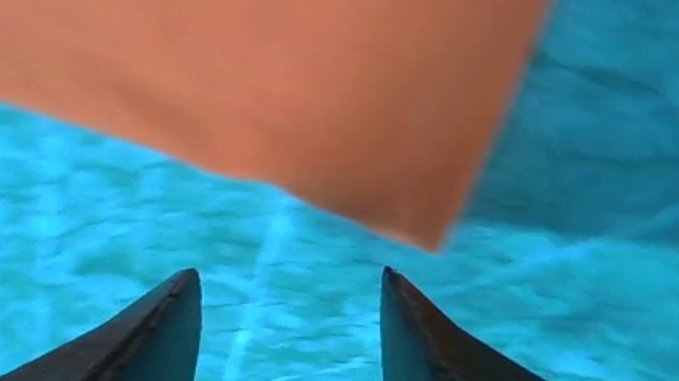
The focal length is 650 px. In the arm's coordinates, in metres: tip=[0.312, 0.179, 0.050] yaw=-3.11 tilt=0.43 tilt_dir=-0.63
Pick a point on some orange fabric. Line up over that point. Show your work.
Orange fabric: pixel (291, 4)
Going straight down, the gripper lands at: (333, 209)
Gap right in the image: about -0.010 m
Gap up in the image: about 0.055 m
Image right, in the arm's axes = (cos(yaw), sin(yaw)) = (cos(-3.11), sin(-3.11)) = (-1.000, -0.032)
Image up, in the arm's axes = (-sin(yaw), cos(yaw)) = (0.032, -1.000)
Move = gap right * image right + gap up * image up = -0.010 * (-1.000, -0.032) + 0.055 * (0.032, -1.000) = (0.012, -0.055) m
New position = tip + move = (0.312, 0.179) + (0.012, -0.055) = (0.324, 0.124) m
Distance to move = sqrt(0.012^2 + (-0.055)^2) = 0.056 m
Lined up before the move (within 0.02 m)? 0.056 >= 0.02, so no
